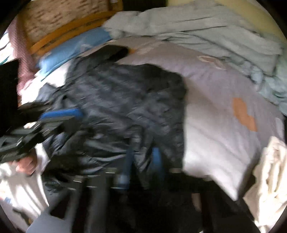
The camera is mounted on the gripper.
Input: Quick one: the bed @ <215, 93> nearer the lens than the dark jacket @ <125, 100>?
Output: no
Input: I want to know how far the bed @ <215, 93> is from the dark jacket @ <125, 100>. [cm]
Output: The direct distance between the bed @ <215, 93> and the dark jacket @ <125, 100> works out to 28.3 centimetres.
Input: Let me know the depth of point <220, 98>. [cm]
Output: From where the picture was taken, point <220, 98> is about 28.4 centimetres away.
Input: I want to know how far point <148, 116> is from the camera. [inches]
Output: Measured from the camera, point <148, 116> is 8.3 inches away.
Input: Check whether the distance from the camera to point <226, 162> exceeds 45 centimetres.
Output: no
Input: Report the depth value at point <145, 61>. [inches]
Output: The distance from the camera to point <145, 61> is 16.3 inches.
